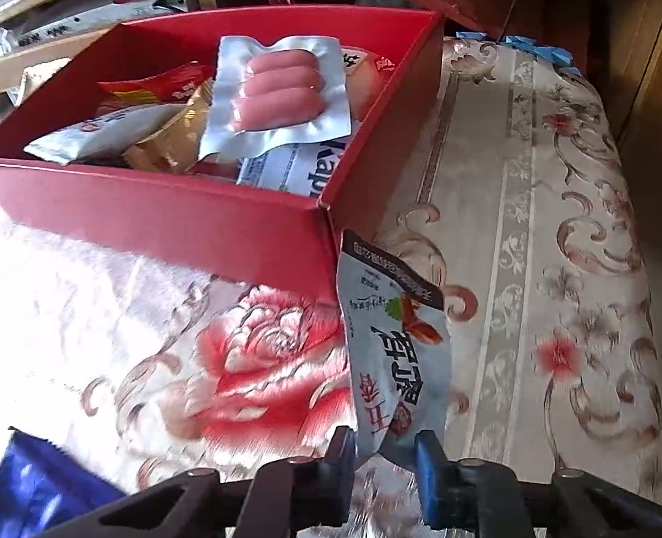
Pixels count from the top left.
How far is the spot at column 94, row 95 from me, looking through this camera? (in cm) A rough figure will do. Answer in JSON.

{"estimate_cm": 34}

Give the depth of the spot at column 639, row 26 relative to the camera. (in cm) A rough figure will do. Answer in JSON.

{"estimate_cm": 32}

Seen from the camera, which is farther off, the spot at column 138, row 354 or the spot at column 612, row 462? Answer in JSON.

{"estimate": "spot at column 138, row 354"}

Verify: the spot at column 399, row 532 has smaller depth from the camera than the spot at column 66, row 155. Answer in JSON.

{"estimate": true}

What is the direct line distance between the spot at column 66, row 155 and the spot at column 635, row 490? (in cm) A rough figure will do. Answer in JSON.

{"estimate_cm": 32}

